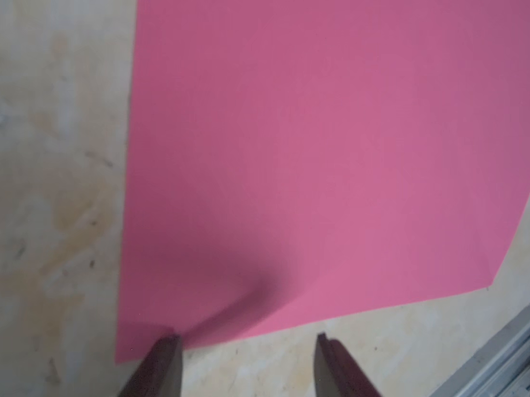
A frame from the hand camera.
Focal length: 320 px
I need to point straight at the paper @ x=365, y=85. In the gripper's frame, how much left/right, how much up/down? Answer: 0.038m to the right and 0.064m up
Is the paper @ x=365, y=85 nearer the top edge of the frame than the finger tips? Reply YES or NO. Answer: YES
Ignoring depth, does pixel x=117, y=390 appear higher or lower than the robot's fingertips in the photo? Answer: lower
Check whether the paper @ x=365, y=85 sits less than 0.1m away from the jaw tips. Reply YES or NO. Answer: YES
